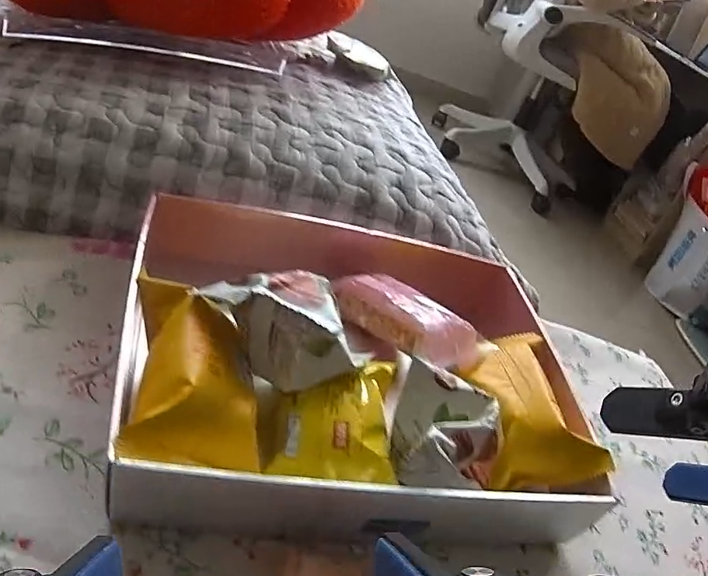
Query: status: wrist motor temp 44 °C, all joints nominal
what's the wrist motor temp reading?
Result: The wrist motor is at 44 °C.
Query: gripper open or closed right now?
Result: It looks open, with the blue-tipped parts at the bottom edge spread apart.
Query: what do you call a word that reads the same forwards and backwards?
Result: It's called a palindrome.
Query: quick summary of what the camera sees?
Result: An open box of wrapped packets sits on a floral cloth, with a grey quilted surface and a white-framed office chair behind it.
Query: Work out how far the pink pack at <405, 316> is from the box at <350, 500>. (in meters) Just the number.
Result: 0.129
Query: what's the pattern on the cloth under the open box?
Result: It has a floral print with green leaves and reddish flowers on a pale background.
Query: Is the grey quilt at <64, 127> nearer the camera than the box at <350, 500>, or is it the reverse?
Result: box
